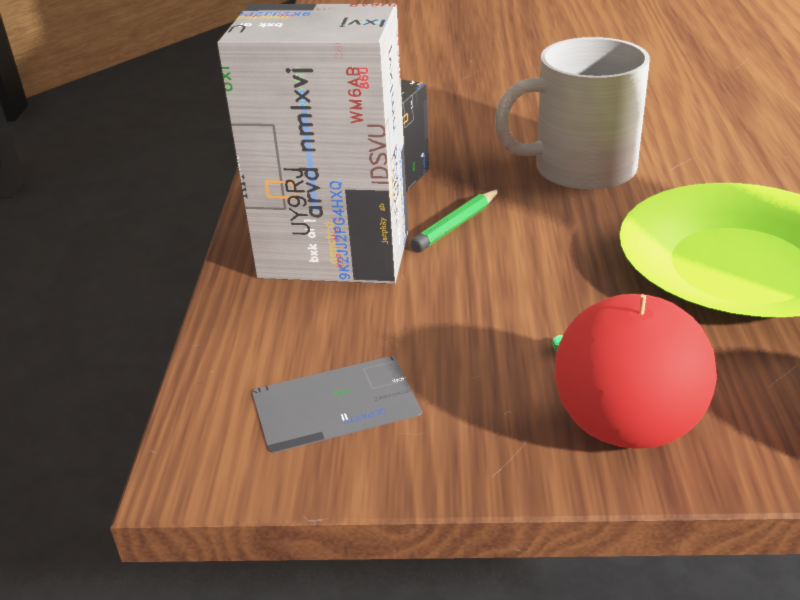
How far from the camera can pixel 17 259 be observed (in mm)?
2031

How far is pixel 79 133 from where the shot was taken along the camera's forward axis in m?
2.54

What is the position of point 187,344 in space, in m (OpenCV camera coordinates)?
(-0.131, 0.027, 0.571)

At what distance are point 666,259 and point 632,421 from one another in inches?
7.79

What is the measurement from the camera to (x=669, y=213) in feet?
2.11

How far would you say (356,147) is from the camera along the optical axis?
556 millimetres

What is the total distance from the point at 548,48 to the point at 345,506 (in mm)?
402

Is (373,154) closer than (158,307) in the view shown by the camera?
Yes

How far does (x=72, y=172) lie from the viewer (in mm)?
2356

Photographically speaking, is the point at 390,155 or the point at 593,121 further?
the point at 593,121

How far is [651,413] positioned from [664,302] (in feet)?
0.20

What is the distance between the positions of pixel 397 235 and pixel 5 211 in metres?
1.86

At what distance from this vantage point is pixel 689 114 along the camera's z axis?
0.80m

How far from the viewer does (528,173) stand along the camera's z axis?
0.73m

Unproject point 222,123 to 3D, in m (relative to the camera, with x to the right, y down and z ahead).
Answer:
(-0.488, -0.486, 2.551)

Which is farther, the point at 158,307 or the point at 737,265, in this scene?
the point at 158,307

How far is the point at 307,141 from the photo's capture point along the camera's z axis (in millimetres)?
558
